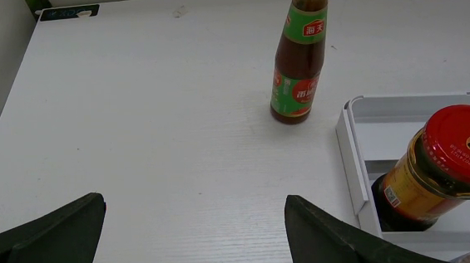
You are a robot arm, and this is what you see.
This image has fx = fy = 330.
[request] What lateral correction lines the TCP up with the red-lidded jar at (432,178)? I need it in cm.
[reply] Right: 17.6 cm.
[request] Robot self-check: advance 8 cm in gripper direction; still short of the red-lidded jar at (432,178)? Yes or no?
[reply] No.
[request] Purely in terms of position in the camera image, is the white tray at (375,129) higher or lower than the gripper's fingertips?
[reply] Higher.
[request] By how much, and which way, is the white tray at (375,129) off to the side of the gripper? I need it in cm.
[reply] Right: 21.5 cm.
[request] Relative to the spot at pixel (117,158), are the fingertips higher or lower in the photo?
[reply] Lower.
